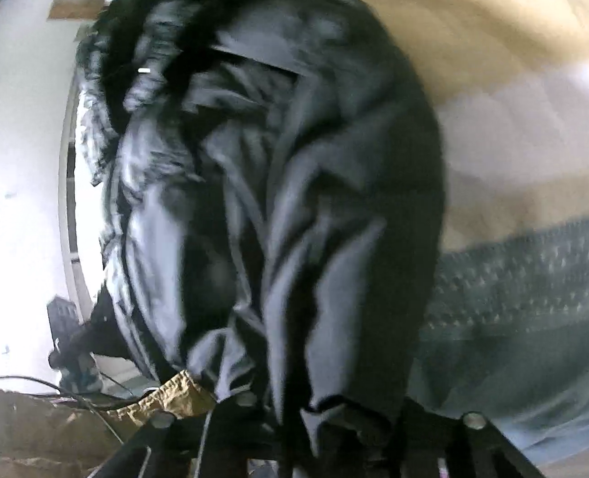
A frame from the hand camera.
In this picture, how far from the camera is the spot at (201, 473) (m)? From the viewpoint of this photo, the spot at (201, 473) is 0.044 m away.
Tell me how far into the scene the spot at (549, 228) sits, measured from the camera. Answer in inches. The depth of the spot at (549, 228) is 3.5 in.
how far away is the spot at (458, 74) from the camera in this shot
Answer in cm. The distance from the camera to the spot at (458, 74) is 10.9 cm.
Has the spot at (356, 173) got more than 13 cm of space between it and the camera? No.
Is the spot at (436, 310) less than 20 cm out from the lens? Yes.
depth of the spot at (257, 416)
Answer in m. The range from the camera to the spot at (257, 416) is 0.072 m.
